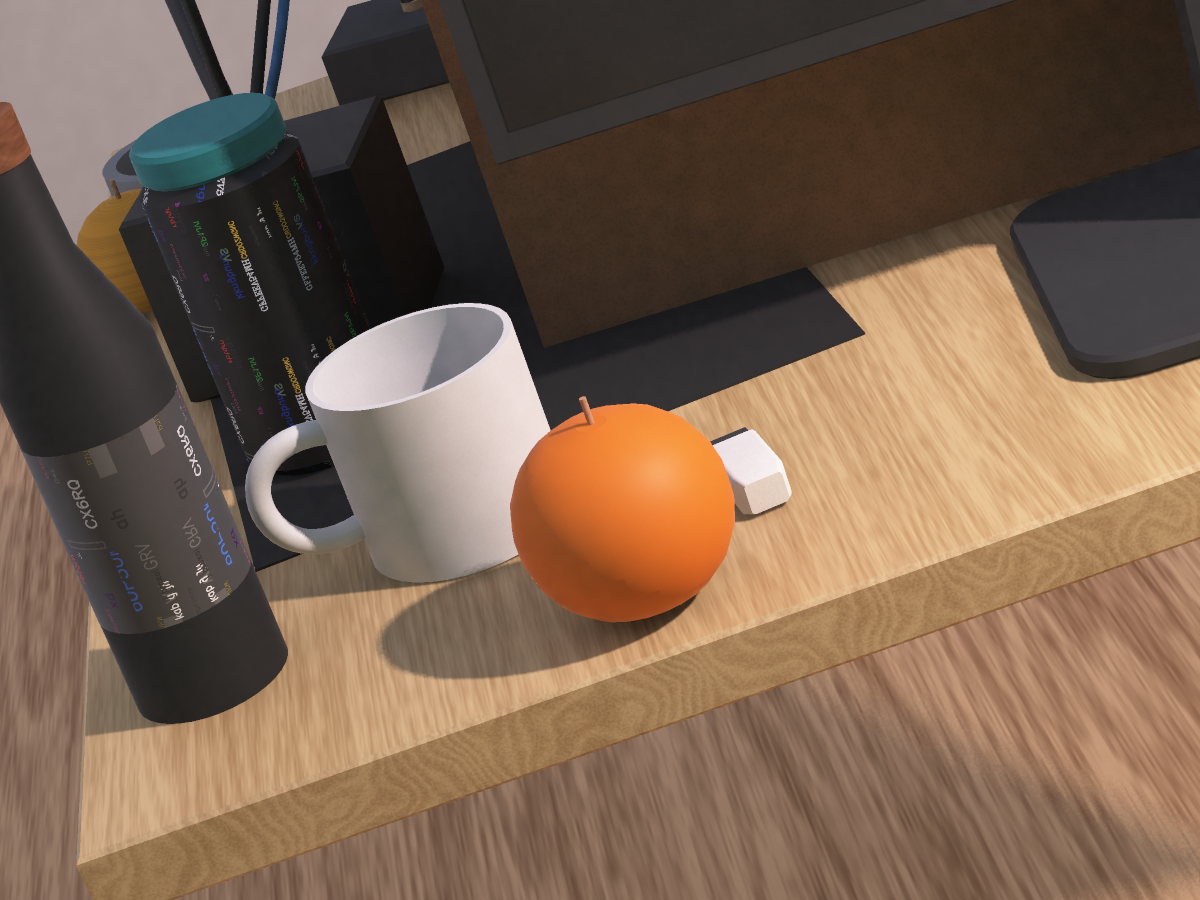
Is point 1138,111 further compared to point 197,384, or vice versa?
point 197,384

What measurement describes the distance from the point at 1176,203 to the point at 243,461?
1.345ft

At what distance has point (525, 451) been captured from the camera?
1085mm

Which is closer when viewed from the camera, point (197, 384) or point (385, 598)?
point (385, 598)

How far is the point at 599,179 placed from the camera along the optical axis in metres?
1.224

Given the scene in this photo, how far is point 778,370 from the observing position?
116.5 centimetres

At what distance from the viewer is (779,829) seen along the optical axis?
82.05 inches

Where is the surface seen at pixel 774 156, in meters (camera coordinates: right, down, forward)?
(0.074, -0.124, 1.223)

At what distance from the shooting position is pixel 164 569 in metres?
1.029

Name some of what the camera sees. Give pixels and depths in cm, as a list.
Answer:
- mug (416, 447): 106.5 cm
- jar (249, 260): 116.7 cm

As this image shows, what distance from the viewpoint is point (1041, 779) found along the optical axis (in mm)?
2038

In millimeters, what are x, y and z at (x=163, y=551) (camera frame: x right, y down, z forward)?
(-155, 36, 1027)

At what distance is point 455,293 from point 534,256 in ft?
0.376

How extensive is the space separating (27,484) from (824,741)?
4.031ft

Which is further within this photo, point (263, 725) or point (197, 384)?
point (197, 384)

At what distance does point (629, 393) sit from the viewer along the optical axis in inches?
46.73

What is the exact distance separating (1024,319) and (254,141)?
1.034 feet

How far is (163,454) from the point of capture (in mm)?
1019
